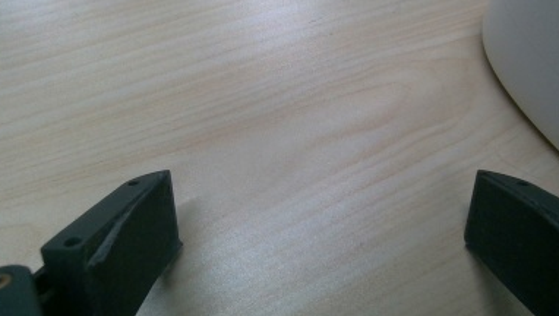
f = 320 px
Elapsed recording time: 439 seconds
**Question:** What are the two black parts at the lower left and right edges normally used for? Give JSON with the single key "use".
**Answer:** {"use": "gripping and picking up objects"}

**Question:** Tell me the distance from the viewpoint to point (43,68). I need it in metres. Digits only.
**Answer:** 0.142

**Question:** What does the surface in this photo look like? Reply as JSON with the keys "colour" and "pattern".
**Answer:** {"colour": "light beige", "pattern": "wood grain"}

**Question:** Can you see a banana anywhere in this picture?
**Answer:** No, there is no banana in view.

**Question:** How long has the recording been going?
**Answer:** 439 seconds

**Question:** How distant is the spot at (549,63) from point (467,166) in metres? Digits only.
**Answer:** 0.044

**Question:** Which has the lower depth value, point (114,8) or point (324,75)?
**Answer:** point (324,75)

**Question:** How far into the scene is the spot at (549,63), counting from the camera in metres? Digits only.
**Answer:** 0.107

